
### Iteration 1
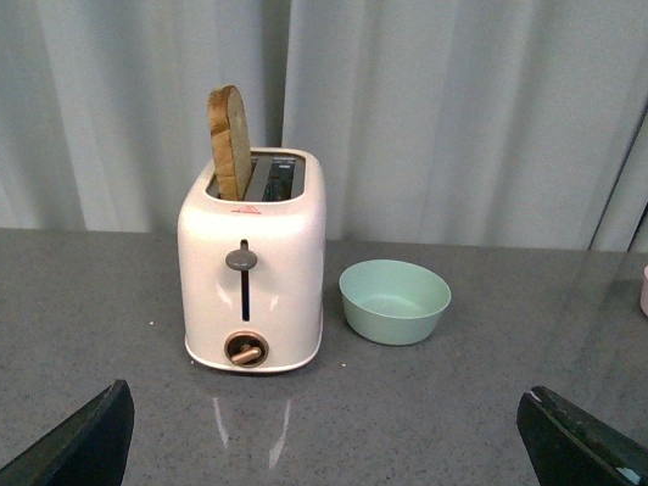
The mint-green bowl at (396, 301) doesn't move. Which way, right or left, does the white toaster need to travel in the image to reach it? right

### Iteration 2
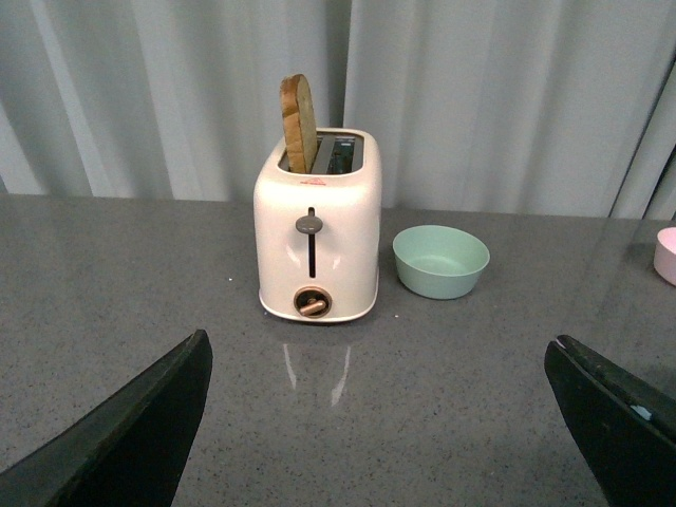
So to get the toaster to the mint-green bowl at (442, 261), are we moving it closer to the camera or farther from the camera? farther
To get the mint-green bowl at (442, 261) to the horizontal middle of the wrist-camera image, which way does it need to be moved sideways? left
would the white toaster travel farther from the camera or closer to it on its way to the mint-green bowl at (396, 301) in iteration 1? farther
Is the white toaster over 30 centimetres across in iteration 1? no
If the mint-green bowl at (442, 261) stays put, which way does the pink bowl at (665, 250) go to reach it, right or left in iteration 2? left
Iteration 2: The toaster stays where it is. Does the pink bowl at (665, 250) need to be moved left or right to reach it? left
